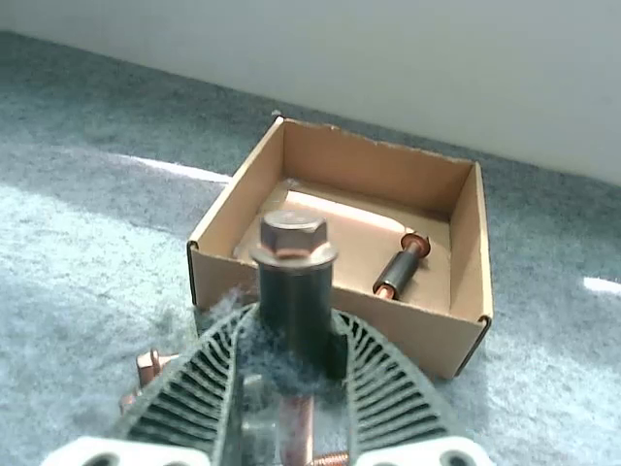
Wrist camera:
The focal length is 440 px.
Q: What is the depth value of the point at (12, 83)?
A: 424 mm
Q: What is the depth value of the point at (406, 298)?
A: 273 mm
Q: What is the depth value of the point at (179, 83)?
A: 471 mm
Q: What is the depth value of the point at (282, 145)?
A: 338 mm
Q: What is the depth value of the point at (434, 98)?
A: 427 mm
